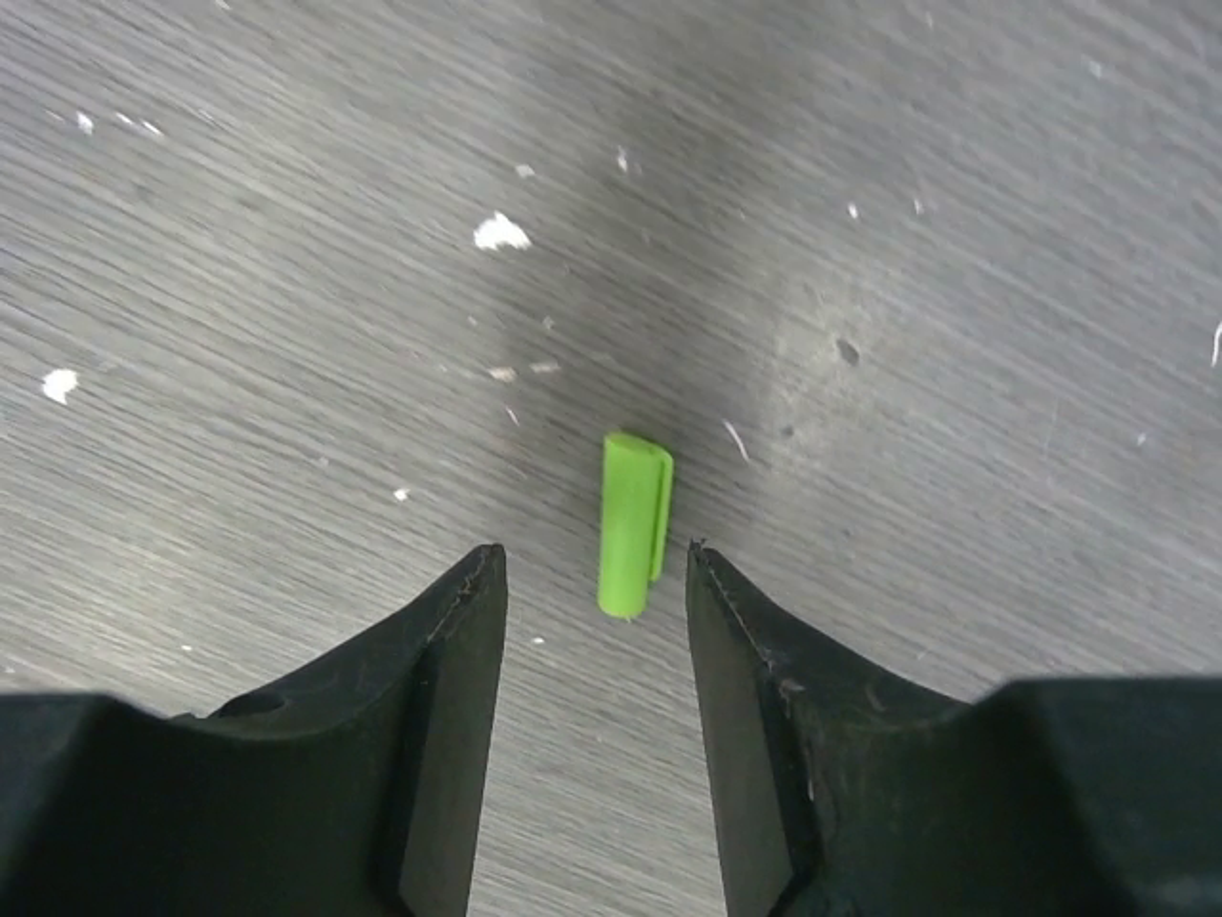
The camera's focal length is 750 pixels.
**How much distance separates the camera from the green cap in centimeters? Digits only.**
15.7

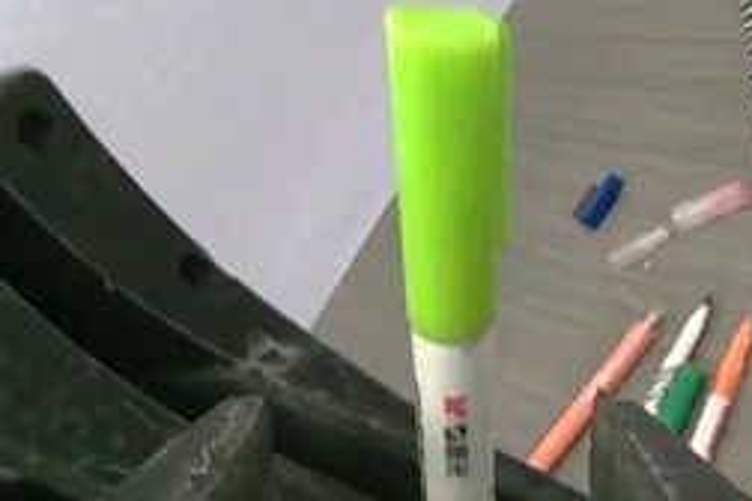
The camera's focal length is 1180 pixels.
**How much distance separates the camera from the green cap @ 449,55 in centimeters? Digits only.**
11.7

